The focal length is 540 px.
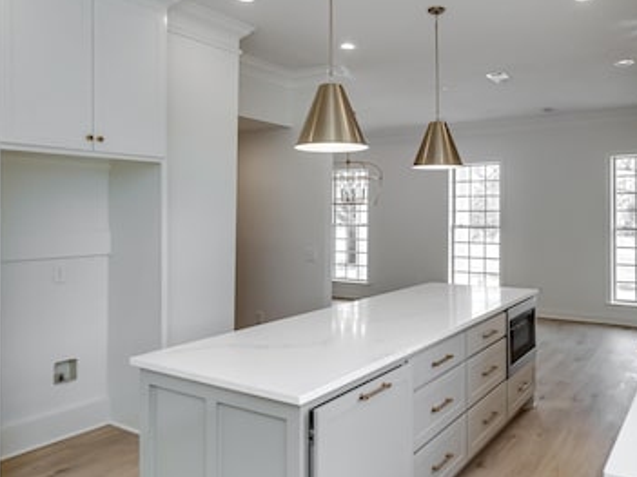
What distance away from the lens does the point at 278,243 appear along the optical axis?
532cm

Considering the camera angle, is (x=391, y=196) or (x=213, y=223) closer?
(x=213, y=223)

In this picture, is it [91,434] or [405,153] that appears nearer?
[91,434]

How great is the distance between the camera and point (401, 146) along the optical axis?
855 cm

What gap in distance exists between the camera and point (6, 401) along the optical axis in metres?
3.52

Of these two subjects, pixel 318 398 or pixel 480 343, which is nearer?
pixel 318 398

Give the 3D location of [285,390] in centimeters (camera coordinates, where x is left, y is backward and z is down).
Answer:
(9, -177, 49)

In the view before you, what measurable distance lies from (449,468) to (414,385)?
2.23ft

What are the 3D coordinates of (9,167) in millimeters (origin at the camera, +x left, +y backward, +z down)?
(1763, -3466, -416)

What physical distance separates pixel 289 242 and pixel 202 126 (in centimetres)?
171

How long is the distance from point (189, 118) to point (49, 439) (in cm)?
219

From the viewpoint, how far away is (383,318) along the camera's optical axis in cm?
289

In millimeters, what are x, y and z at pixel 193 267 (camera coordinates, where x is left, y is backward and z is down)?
(805, -3783, 192)

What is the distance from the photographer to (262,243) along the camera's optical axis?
5473mm

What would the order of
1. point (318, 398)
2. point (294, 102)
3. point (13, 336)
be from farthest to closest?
point (294, 102), point (13, 336), point (318, 398)

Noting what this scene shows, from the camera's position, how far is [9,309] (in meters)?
3.52

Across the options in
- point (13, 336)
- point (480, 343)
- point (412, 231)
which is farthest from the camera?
point (412, 231)

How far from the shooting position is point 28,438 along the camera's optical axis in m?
3.59

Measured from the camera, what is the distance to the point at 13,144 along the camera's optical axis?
2.85m

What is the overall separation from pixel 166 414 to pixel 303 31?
9.32 feet

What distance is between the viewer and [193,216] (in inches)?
148

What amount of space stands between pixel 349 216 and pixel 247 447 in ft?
24.8

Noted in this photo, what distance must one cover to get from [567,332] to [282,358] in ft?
17.3
